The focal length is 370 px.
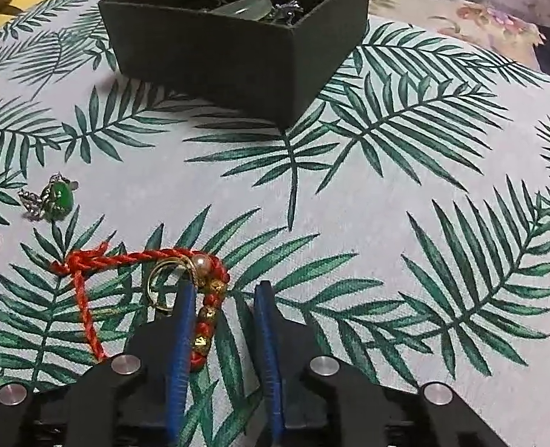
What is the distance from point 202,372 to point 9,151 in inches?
6.95

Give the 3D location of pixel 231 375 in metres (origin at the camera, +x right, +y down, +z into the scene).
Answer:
(-0.013, 0.051, 0.117)

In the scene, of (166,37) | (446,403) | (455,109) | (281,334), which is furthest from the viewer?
(455,109)

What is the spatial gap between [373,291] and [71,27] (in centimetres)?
34.2

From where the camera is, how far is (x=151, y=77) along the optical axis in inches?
8.11

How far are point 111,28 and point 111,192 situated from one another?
0.106m

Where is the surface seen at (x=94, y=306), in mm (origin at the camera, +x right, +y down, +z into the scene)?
(-68, 33, 129)

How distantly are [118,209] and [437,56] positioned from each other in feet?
0.756

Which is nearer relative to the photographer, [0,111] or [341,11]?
[341,11]

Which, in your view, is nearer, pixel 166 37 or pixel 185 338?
pixel 185 338

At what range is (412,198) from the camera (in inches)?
6.28

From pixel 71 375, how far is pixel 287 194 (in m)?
0.114

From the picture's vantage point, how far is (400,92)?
20.4 centimetres

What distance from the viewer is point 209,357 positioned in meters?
0.121

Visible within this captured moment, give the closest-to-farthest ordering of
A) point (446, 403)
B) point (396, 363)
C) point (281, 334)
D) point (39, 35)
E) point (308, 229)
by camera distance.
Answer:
point (446, 403), point (281, 334), point (396, 363), point (308, 229), point (39, 35)

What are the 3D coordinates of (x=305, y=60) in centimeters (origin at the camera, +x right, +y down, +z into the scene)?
(1.6, -7.5, 16.1)

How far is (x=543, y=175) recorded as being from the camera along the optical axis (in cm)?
16.8

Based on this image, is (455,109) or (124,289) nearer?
(124,289)

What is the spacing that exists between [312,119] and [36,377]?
0.175 metres

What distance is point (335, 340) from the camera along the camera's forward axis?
4.90 inches

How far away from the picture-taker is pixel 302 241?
147 mm

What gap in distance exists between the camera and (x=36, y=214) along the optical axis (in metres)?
0.152

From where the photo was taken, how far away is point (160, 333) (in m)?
0.090
